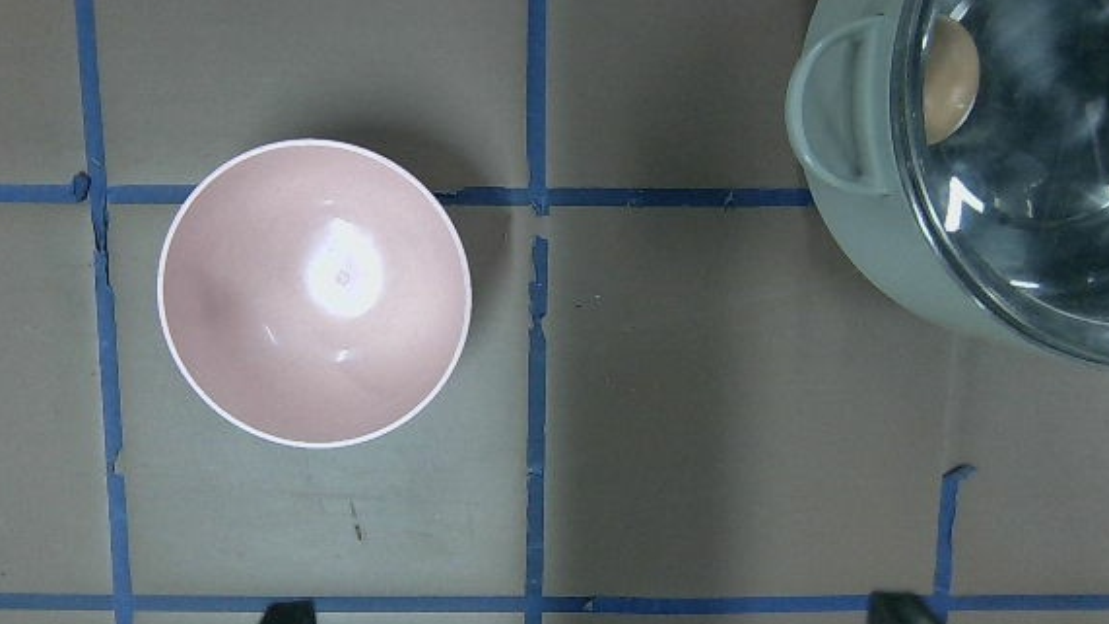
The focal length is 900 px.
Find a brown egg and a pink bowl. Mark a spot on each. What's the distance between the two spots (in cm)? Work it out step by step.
Brown egg: at (952, 67), depth ≈ 40.7 cm
Pink bowl: at (313, 284), depth ≈ 48.9 cm
Offset across the image ≈ 32.4 cm
Depth offset = 48.9 - 40.7 = 8.2 cm
Distance = √(offset across the image² + depth offset²) = √(32.4² + 8.2²) = 33.4 cm
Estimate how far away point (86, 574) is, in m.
0.52
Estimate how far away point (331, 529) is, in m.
0.52
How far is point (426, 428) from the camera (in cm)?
50.8
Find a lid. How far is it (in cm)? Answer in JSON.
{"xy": [1012, 43], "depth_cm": 44.5}
